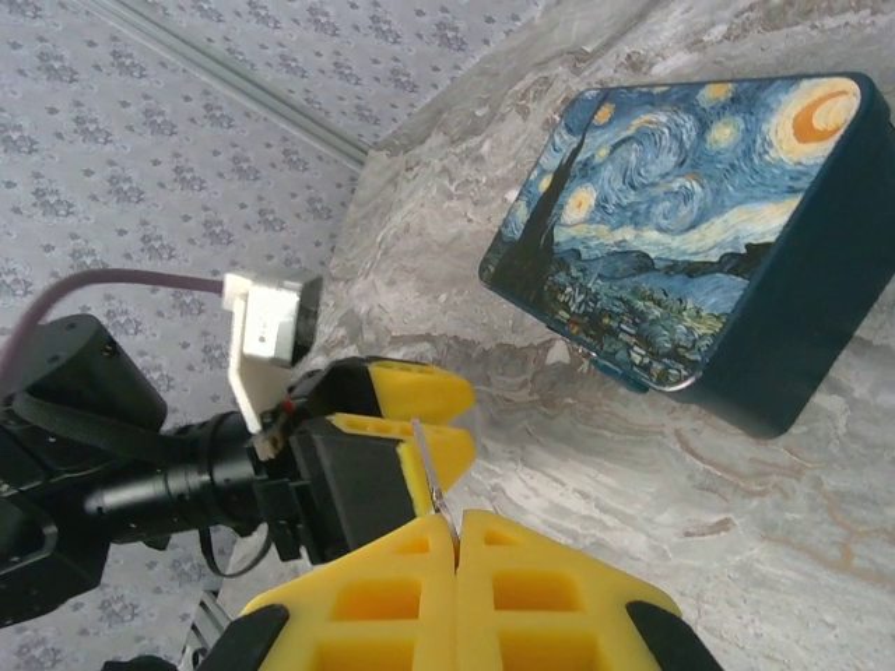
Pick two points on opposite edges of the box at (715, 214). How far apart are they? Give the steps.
Real span ≈ 13.2 cm
Edge pixels: (623, 381), (792, 77)
Span in the image = sqrt((792 - 623)^2 + (381 - 77)^2) = 348 px
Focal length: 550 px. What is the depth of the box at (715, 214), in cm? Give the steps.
Distance = focal length * real span / span in the image = 550 * 13.2 / 348 = 20.9 cm
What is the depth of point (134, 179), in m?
0.762
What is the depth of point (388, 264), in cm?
65.5
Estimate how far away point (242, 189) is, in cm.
84.7
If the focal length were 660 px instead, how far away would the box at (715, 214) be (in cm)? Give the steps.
Distance = focal length * real span / span in the image = 660 * 13.2 / 348 = 25.0 cm
